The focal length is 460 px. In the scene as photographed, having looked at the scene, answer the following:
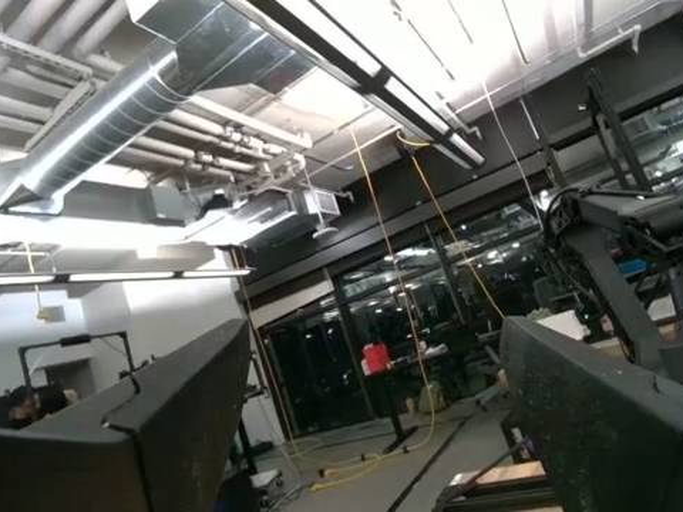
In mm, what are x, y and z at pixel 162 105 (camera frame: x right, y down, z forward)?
(-921, -774, 2373)

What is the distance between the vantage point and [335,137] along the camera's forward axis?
449.9 cm

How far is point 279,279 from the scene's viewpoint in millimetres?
5650

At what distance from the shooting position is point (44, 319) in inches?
185.29

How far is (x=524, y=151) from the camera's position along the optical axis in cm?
429.6

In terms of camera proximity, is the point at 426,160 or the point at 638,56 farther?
the point at 426,160

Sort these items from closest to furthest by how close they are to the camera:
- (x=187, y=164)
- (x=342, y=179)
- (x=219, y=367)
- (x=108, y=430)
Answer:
(x=108, y=430), (x=219, y=367), (x=187, y=164), (x=342, y=179)

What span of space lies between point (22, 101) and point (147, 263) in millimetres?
2535

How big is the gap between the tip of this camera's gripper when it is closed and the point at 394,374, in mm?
4873

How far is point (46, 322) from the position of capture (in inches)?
185.17

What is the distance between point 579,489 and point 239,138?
405.8 centimetres

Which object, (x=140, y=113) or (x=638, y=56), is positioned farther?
(x=638, y=56)

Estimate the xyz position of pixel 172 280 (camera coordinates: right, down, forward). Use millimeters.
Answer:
(-1928, 286, 5260)

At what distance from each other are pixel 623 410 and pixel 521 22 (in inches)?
154.08

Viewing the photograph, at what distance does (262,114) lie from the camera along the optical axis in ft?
12.461

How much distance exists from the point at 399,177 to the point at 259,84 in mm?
2869

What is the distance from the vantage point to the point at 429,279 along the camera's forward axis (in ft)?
15.919

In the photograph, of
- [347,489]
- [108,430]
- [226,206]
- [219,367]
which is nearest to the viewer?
[108,430]

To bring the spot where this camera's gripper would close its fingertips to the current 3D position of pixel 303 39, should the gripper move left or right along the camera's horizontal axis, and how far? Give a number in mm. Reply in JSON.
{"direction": "left", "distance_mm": 174}

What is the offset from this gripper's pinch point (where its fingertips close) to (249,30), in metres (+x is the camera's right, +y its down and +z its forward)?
(-0.409, -0.999, 1.891)

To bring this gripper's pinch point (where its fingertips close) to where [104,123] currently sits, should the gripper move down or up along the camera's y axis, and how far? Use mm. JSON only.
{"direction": "up", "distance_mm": 724}

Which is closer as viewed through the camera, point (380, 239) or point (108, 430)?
point (108, 430)

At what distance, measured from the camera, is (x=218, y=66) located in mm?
2105

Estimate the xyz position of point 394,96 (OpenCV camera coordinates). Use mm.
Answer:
(296, -890, 2567)

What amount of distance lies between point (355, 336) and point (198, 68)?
11.833ft

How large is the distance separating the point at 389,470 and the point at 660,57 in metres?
3.900

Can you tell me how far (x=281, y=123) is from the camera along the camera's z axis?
4000 mm
